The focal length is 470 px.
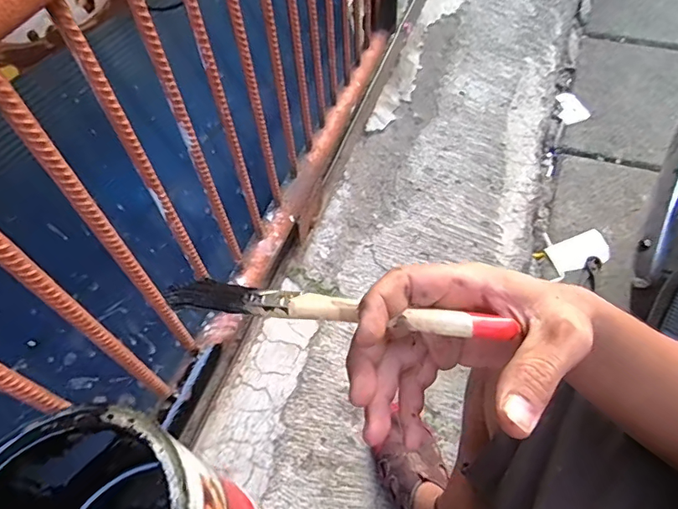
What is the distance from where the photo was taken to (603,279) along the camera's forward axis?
102.0 centimetres

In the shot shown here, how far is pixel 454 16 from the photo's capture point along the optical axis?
4.277 ft

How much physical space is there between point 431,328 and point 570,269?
0.911 meters

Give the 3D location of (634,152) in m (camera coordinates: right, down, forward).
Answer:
(0.772, -0.266, 1.194)

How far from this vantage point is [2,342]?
41.0 centimetres

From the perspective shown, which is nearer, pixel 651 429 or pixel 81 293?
pixel 651 429

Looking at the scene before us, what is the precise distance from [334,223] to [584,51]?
1.128 meters

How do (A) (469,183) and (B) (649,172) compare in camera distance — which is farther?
(B) (649,172)

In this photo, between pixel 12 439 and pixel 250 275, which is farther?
pixel 250 275

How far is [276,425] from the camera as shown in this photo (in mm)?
708

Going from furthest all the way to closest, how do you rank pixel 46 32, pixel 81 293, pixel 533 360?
pixel 46 32 > pixel 81 293 > pixel 533 360

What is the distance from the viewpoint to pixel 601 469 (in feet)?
1.264

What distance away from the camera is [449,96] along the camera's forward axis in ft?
3.707

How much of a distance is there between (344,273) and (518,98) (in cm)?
71.4

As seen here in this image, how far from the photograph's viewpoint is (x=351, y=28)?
808 mm

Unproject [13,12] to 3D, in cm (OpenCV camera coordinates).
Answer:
(-16.8, -12.5, 24.9)

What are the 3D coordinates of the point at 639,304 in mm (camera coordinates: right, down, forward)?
(457, 76, 699)

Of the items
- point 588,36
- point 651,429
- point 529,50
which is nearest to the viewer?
point 651,429

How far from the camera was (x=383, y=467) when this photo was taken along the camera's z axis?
2.295ft

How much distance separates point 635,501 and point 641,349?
0.194m

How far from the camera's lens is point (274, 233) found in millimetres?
682

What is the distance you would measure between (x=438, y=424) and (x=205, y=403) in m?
0.364

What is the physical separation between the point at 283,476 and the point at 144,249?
1.236ft
